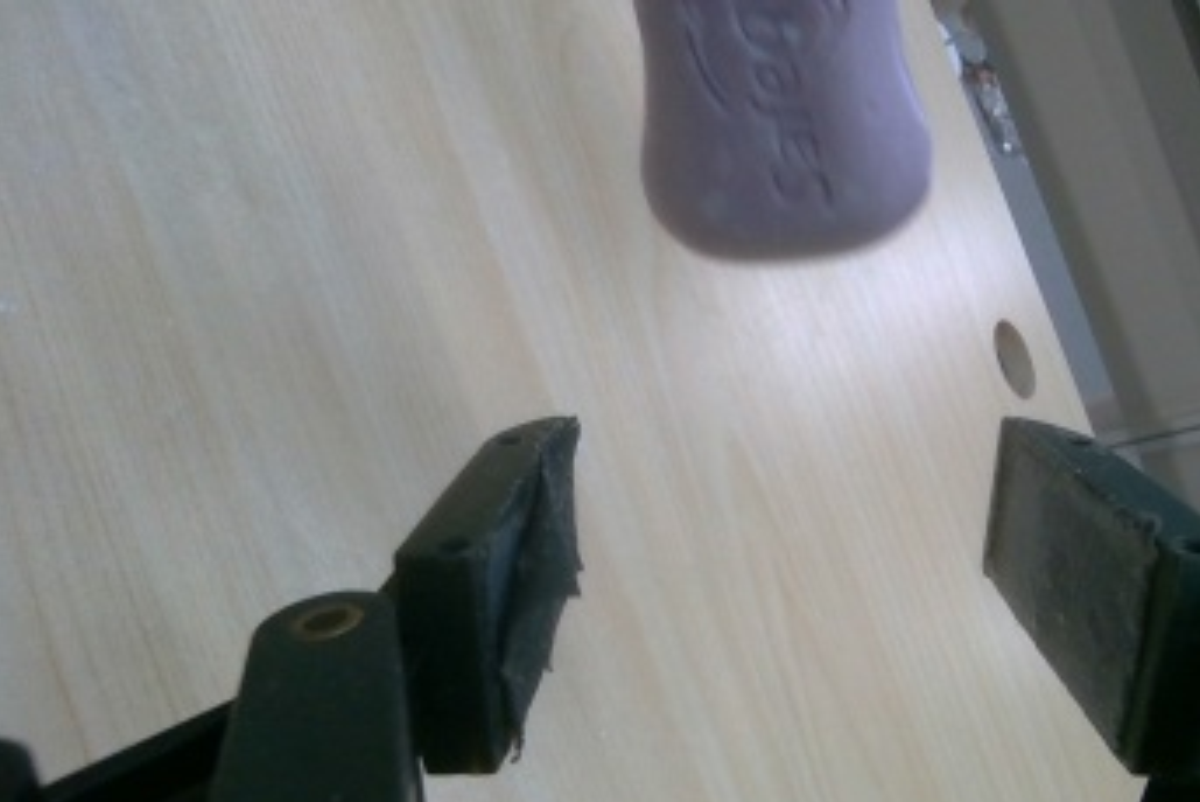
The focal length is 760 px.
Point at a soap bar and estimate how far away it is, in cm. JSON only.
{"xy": [781, 131], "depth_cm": 12.2}
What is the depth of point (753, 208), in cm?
12.6
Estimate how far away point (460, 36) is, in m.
0.224
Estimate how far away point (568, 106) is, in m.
0.248
